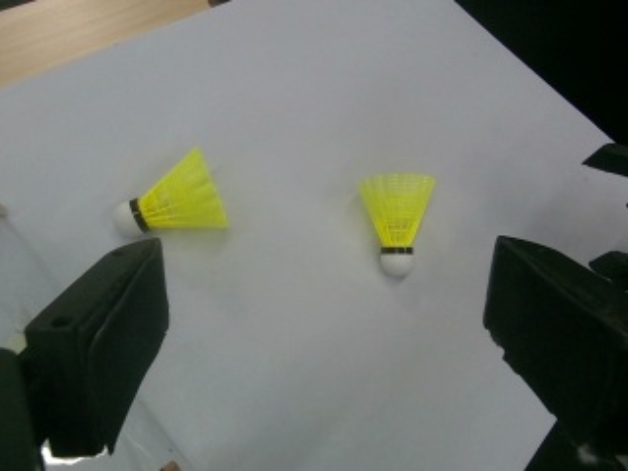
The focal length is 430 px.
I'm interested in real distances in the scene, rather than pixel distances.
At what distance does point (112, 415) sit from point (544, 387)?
77 millimetres

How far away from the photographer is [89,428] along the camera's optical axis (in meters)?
0.063

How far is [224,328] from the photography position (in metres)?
0.310

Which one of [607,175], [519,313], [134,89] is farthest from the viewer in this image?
[607,175]

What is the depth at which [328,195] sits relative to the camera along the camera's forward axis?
383mm

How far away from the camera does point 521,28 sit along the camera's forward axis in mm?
592

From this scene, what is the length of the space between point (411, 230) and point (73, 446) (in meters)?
0.316

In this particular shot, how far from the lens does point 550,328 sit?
0.080 m

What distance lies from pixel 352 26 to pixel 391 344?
13.69 inches

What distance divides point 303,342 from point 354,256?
0.287 feet

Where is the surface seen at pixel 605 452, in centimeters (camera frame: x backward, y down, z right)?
(-7.1, 3.5, 4.7)

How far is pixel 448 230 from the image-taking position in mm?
405

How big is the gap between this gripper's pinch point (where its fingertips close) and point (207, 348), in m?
0.216

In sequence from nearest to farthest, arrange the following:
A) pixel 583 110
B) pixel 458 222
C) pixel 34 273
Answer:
pixel 34 273 → pixel 458 222 → pixel 583 110

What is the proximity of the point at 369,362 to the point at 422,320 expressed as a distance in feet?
0.199

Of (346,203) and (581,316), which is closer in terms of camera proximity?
(581,316)

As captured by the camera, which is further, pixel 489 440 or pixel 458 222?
pixel 458 222

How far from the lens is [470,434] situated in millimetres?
333

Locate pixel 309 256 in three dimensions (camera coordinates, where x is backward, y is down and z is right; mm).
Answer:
(-353, 17, -5)

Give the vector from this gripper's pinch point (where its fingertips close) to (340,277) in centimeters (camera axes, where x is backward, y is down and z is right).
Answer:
(-24.0, 2.7, 1.9)

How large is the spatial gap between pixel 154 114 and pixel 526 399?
0.395m

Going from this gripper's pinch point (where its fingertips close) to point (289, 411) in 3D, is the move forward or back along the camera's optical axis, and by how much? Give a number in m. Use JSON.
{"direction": "forward", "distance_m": 0.187}

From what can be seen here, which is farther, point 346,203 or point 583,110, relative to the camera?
point 583,110

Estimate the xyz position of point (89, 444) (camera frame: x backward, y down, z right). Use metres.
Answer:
(-0.064, 0.033, -0.035)

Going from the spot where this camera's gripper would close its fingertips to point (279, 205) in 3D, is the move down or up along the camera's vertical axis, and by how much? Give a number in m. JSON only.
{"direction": "up", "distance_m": 0.033}

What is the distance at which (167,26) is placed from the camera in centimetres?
40.4

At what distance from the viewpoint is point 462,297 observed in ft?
1.247
